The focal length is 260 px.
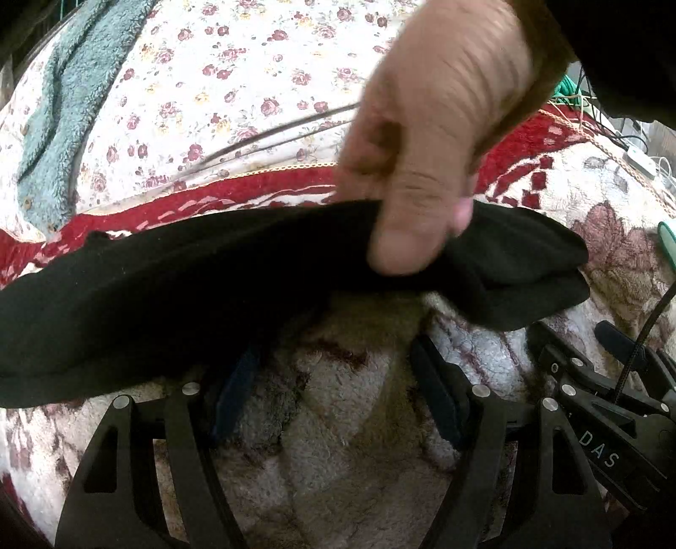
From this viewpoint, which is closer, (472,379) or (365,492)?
(365,492)

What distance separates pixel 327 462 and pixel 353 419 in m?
0.022

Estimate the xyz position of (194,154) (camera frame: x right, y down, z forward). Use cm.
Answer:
(-19.5, -16.8, 29.4)

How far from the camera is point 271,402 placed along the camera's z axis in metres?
0.106

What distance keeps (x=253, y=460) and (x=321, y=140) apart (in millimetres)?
334

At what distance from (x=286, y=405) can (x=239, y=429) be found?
0.98 inches

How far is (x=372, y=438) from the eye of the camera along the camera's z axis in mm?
92

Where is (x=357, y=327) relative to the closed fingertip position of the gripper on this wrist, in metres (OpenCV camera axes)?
(0.012, -0.009, 0.001)

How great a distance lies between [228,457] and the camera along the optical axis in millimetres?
85

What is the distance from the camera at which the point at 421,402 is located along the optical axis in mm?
100

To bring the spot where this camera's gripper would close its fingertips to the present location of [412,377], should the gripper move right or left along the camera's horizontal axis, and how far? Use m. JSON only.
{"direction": "right", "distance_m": 0.036}

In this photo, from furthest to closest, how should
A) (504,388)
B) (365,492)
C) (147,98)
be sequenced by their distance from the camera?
(147,98), (504,388), (365,492)

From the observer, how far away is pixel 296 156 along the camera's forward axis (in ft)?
1.003

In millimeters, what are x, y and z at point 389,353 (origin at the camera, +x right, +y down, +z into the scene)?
(26, 37, 119)

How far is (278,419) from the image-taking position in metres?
0.100

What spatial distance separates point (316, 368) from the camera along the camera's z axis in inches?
4.61

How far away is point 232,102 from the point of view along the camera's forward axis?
11.17 inches

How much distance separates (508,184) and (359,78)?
0.252 meters

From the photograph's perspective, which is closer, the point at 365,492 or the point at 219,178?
the point at 365,492

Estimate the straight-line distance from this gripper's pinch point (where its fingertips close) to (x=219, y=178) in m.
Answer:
0.286

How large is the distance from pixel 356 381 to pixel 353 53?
1.387ft

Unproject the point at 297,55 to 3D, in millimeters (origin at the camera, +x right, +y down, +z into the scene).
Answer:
(-55, -329, 281)

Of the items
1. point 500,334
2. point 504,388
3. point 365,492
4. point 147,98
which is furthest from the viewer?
point 147,98

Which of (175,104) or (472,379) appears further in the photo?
(175,104)

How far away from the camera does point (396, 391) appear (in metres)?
0.106

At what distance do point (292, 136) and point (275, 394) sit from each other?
30.3 centimetres

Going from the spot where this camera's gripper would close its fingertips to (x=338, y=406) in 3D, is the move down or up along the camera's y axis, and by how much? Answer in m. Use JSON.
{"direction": "down", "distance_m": 0.022}
